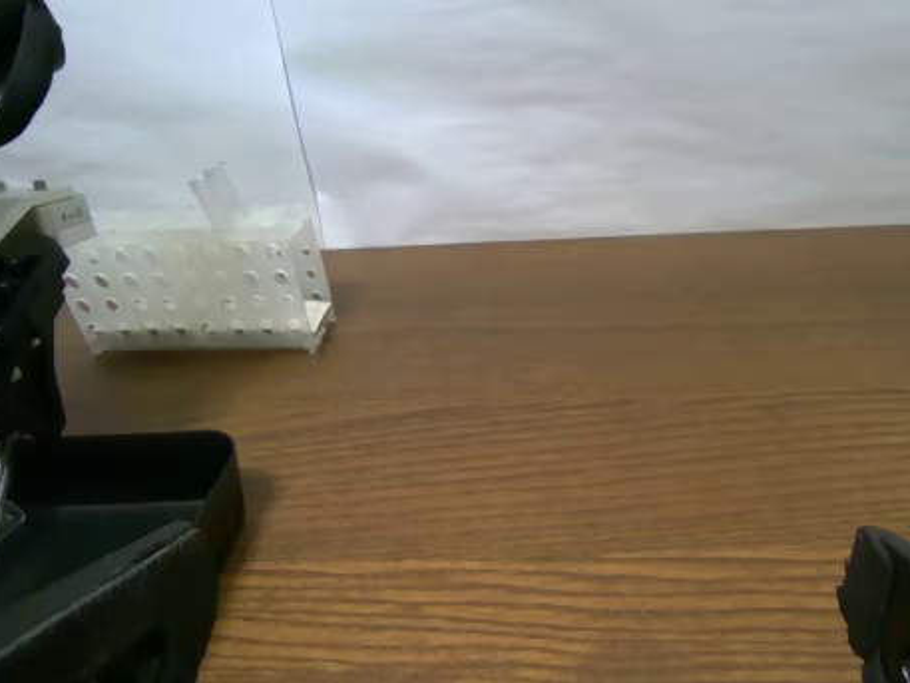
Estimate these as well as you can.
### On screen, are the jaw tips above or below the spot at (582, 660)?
Above.

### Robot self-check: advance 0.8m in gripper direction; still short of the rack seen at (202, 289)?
No.

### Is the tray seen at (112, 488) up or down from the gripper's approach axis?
Down.

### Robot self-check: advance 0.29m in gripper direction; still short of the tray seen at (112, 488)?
No.

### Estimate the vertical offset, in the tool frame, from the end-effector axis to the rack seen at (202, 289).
Down 0.097m.

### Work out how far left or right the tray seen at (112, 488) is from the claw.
Left 0.228m.

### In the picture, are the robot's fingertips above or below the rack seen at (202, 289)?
Below.

